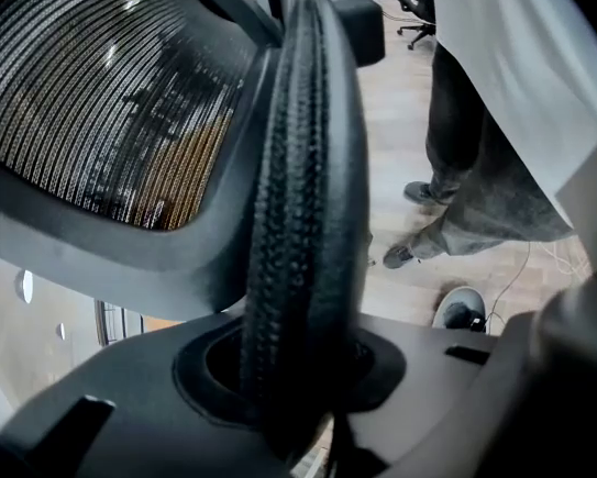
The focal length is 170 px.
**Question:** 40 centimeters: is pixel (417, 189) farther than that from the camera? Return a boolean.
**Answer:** true

